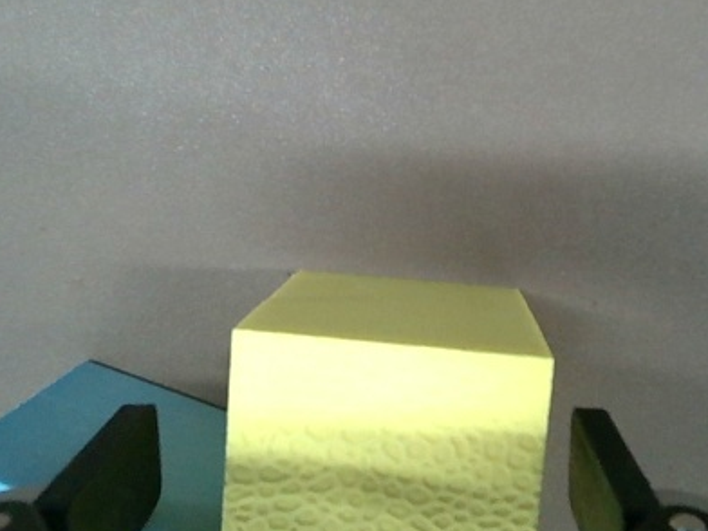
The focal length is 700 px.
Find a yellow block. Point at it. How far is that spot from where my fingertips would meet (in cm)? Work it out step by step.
Where the fingertips would meet: pixel (364, 452), depth ≈ 16.4 cm
Yellow block: pixel (389, 414), depth ≈ 12.9 cm
Ahead = object depth - fingertip depth = 12.9 - 16.4 = -3.5 cm
Right of the fingertips ≈ 0.7 cm
Down from the fingertips ≈ -2.1 cm
Straight-line distance = √(ahead² + right² + down²) = √((-3.5)² + 0.7² + (-2.1)²) = 4.1 cm
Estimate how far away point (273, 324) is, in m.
0.136
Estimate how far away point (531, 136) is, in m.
0.186
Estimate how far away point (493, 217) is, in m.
0.188
